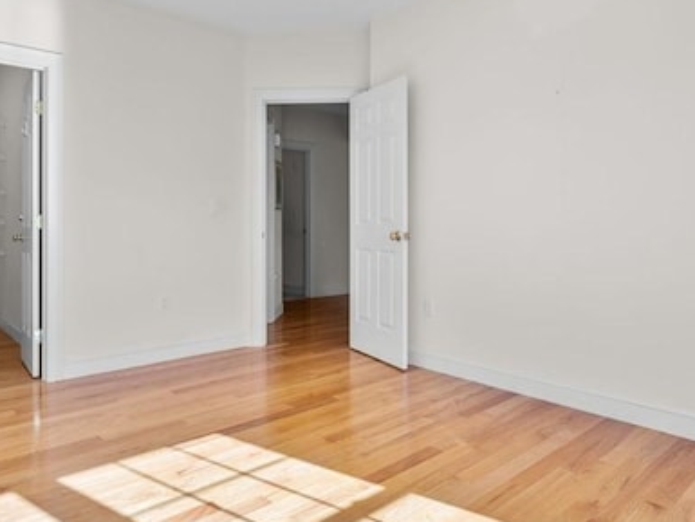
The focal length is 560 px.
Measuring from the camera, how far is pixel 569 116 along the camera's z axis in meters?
3.08

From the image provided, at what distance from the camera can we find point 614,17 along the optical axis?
9.38 ft

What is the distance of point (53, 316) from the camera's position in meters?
3.63

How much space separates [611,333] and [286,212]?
545cm

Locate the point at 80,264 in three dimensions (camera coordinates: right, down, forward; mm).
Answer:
(-1806, 15, 3748)

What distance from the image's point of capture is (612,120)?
2901mm

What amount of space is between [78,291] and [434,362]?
96.8 inches

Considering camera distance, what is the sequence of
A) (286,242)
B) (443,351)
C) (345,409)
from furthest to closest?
(286,242) > (443,351) > (345,409)

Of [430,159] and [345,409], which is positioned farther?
[430,159]

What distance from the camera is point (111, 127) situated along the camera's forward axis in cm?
381

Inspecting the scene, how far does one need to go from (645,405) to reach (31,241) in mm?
3788

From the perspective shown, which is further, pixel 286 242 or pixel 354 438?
pixel 286 242

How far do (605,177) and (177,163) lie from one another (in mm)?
2948

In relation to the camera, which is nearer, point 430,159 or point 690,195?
point 690,195

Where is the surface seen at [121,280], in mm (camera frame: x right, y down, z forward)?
(-1604, 131, 3954)

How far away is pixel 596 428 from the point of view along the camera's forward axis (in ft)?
9.37

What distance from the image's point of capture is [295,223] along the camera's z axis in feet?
25.6

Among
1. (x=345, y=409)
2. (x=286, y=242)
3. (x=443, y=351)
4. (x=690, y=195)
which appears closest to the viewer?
(x=690, y=195)

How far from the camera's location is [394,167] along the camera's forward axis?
12.9 ft

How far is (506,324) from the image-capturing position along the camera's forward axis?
137 inches

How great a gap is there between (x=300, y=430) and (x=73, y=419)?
1196 mm

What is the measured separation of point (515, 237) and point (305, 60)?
2272 millimetres

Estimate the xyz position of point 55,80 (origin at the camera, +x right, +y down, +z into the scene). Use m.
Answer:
(-1.91, -1.18, 3.54)
